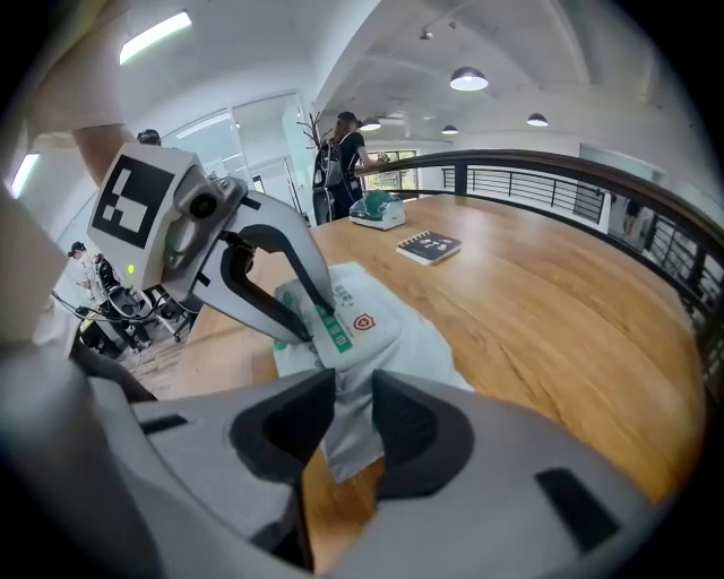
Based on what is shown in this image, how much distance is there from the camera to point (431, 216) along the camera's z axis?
432 mm

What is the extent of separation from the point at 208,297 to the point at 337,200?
58.08 inches

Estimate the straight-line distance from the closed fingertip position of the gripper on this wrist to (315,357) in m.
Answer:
0.026

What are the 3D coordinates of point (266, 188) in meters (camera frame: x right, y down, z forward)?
(-2.496, -2.656, 3.934)

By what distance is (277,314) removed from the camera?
4.44 inches

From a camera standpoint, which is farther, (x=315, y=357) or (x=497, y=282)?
(x=497, y=282)

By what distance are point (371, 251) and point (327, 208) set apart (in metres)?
1.260

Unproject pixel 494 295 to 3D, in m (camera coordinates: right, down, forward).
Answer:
(0.161, 0.012, 0.168)

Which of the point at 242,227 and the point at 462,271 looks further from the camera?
the point at 462,271

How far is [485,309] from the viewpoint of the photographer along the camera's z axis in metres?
0.157

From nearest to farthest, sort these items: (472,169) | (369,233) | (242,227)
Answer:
(242,227)
(369,233)
(472,169)

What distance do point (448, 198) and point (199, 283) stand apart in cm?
81.2

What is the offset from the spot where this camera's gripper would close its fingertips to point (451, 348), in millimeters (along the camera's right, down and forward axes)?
(89, 3, 27)

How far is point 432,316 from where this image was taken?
0.548 feet

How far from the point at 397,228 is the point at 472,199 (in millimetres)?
455

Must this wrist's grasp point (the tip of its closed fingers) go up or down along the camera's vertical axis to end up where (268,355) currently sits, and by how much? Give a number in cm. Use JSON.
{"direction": "down", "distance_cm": 2.3}

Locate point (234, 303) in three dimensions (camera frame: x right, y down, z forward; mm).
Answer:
(-85, 12, 102)

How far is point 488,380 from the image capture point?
10.3cm

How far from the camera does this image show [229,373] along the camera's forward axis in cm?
15.0

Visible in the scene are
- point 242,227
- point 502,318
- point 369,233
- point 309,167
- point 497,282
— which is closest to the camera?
point 242,227

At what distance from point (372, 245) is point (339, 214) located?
1.246 m

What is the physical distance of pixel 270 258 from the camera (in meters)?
0.399

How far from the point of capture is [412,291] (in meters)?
0.205

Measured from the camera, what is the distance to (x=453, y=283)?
20.1 cm

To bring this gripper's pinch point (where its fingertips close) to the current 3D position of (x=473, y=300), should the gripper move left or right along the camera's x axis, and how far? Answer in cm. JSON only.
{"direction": "right", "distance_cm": 13.8}

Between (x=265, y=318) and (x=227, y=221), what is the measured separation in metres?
0.074

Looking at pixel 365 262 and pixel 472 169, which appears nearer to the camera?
pixel 365 262
